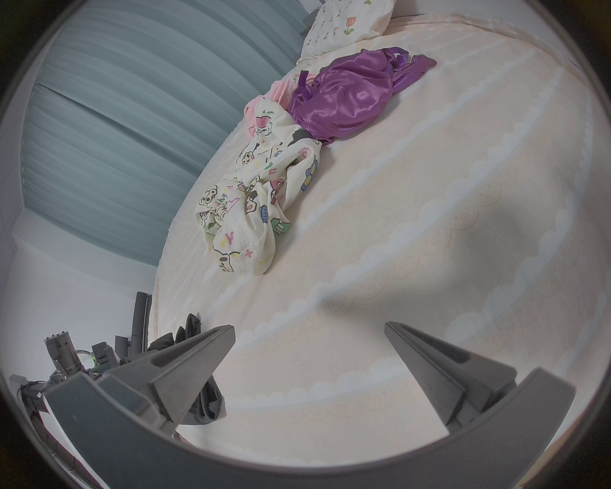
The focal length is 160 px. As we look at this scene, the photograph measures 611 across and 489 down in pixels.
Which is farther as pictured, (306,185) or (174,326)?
(174,326)

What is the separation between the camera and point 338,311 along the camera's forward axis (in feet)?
0.419

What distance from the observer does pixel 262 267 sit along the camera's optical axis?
0.587 ft

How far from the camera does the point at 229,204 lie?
0.173 metres

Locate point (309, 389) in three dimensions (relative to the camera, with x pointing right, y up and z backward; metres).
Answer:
(0.004, -0.125, -0.115)

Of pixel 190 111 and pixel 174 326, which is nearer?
pixel 174 326

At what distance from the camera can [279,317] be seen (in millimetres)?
162

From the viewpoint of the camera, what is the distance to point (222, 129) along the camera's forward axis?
3.582 ft

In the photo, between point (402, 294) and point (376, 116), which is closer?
point (402, 294)

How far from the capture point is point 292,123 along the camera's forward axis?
0.631 ft

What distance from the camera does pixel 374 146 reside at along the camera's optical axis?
0.159m

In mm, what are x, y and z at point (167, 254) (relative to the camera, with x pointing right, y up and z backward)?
(-867, -64, -856)

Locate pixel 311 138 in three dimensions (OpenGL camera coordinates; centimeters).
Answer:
(0.8, 13.1, -18.1)

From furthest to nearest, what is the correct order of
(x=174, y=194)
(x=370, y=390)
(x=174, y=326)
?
(x=174, y=194) → (x=174, y=326) → (x=370, y=390)

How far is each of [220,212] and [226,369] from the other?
0.237 meters

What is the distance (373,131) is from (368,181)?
3.12 inches

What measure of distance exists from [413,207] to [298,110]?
193 millimetres

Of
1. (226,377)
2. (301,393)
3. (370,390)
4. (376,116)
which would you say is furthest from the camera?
(226,377)

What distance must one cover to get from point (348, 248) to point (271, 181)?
4.38 inches

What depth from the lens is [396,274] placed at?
11.0 cm

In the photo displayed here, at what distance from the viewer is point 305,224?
0.184 meters

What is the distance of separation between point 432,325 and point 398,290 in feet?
0.108

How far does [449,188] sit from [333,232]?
0.108 metres
